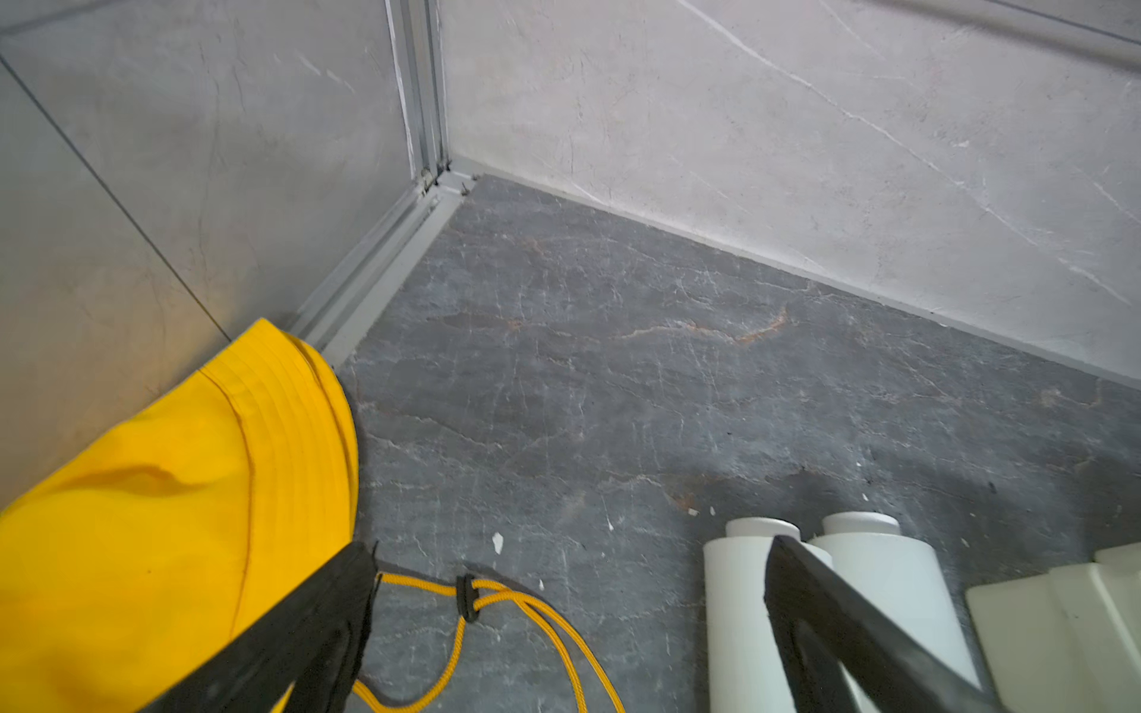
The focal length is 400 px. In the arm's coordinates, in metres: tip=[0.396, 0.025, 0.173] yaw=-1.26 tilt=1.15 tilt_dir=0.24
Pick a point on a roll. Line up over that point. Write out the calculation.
Roll: at (746, 669)
Spot straight below the gripper: (521, 630)
Offset right in the picture: about 0.101 m
Offset up in the picture: about -0.017 m
Picture right, in the arm's axes = (cos(yaw), sin(yaw)) = (cos(-1.26), sin(-1.26)) = (0.306, -0.952)
Picture up, in the arm's axes = (-sin(yaw), cos(yaw)) = (0.952, 0.306)
Move = offset right * picture right + offset up * picture up = 0.101 * (0.306, -0.952) + (-0.017) * (0.952, 0.306) = (0.015, -0.101) m
New position = tip + move = (0.396, 0.025) + (0.015, -0.101) = (0.411, -0.076) m
Distance to move = sqrt(0.015^2 + (-0.101)^2) = 0.102 m
Lined up already (within 0.02 m)? 0.102 >= 0.02, so no
